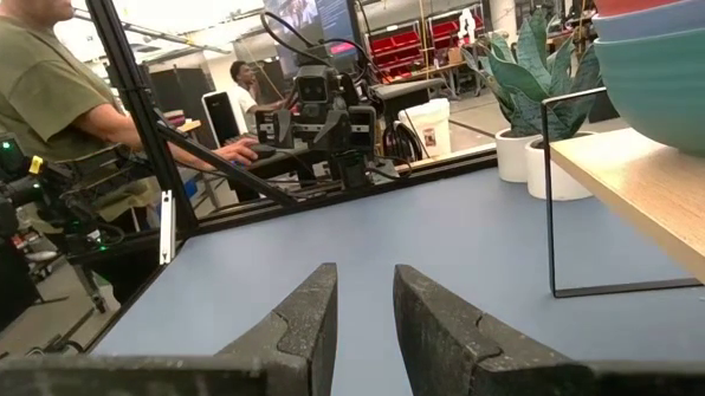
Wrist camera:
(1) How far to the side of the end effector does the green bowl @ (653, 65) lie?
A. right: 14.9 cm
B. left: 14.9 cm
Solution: A. right: 14.9 cm
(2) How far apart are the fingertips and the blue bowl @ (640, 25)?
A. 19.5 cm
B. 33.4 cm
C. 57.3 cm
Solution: A. 19.5 cm
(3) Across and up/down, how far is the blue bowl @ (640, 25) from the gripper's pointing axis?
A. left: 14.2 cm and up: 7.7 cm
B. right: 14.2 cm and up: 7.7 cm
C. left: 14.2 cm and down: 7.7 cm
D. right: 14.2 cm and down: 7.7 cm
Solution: B. right: 14.2 cm and up: 7.7 cm
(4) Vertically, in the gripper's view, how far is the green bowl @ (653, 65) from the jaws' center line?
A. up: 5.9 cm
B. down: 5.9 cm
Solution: A. up: 5.9 cm
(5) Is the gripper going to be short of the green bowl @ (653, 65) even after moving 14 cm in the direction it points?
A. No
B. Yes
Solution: A. No
